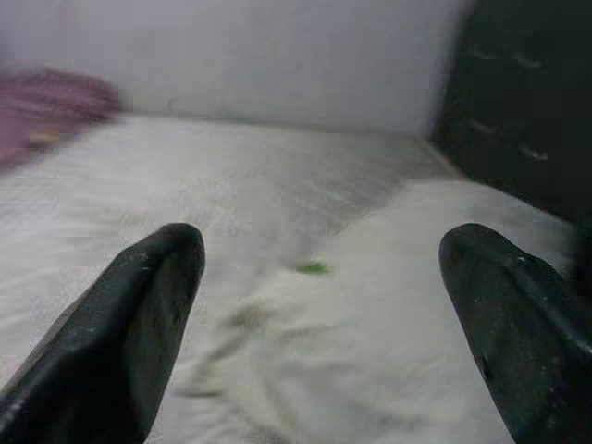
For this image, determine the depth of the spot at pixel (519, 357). 70 millimetres
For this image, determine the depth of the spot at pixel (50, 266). 610 millimetres
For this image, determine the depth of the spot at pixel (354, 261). 442 millimetres
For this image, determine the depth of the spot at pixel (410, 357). 351 millimetres
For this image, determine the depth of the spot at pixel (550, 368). 62 millimetres
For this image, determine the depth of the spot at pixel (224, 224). 768 millimetres
